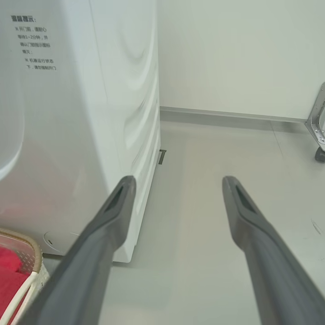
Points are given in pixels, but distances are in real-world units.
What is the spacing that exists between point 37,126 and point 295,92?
81.6 cm

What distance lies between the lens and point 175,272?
46.6 centimetres

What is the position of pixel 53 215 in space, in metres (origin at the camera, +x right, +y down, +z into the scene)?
(-0.174, 0.085, 0.363)

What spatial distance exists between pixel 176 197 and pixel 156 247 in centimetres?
16.0

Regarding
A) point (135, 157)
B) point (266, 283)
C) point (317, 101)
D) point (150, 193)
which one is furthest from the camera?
point (317, 101)

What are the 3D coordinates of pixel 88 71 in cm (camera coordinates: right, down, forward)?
(-7.2, -8.8, 21.7)

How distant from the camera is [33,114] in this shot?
23.7 cm

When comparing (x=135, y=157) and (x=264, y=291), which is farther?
(x=135, y=157)

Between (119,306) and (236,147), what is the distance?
0.617 meters

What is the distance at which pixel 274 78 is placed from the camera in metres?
0.737

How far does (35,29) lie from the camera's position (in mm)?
181

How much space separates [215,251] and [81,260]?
492 mm

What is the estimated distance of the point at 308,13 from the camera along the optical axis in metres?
0.593

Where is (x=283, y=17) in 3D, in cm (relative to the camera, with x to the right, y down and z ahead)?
(34.7, -41.7, 61.1)

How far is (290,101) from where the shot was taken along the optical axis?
782 millimetres

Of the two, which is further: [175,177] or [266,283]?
[175,177]

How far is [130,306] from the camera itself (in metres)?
0.417

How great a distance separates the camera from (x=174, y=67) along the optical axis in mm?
768

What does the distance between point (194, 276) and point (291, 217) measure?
1.014ft

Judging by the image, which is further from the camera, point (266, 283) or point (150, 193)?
point (150, 193)

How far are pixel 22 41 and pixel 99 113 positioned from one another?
94 mm

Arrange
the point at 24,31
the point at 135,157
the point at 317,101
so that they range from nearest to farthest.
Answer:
1. the point at 24,31
2. the point at 135,157
3. the point at 317,101

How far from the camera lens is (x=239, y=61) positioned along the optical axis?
2.365 feet
